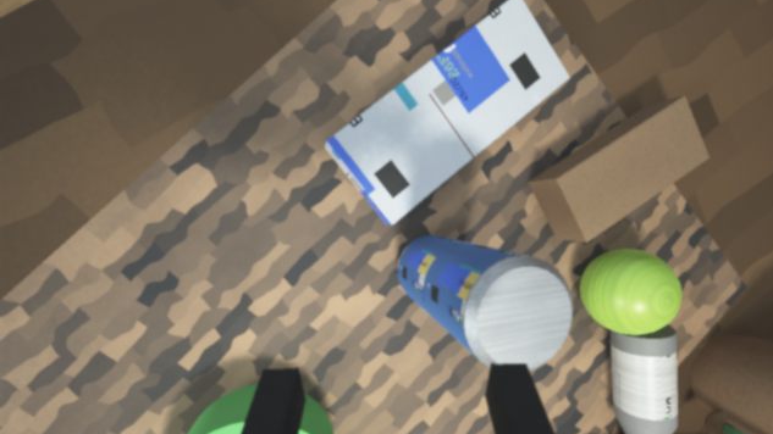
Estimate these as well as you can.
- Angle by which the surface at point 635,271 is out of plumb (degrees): 39°
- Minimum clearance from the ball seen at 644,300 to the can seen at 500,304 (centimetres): 9.5 centimetres
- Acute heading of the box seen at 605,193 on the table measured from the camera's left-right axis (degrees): 31°
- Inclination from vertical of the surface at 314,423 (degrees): 0°
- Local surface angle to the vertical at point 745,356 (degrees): 6°
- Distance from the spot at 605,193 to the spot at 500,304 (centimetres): 17.6 centimetres
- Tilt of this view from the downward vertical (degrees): 11°
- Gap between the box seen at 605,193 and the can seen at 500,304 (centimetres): 8.1 centimetres
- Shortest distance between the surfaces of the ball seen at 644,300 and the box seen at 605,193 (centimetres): 2.2 centimetres
